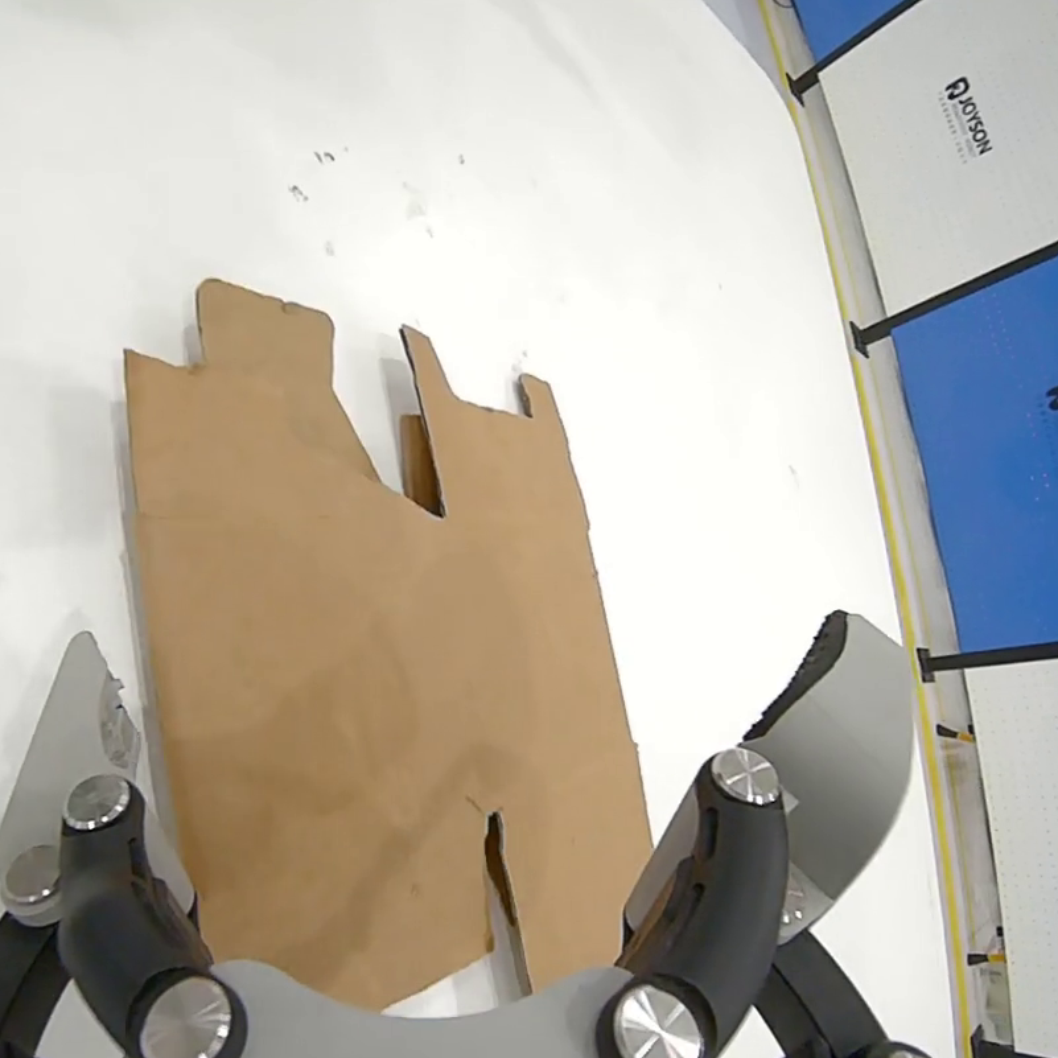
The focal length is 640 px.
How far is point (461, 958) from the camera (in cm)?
17.4
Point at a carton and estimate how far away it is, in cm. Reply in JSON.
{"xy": [366, 629], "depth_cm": 17.4}
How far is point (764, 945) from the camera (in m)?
0.07
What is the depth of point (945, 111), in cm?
235.0
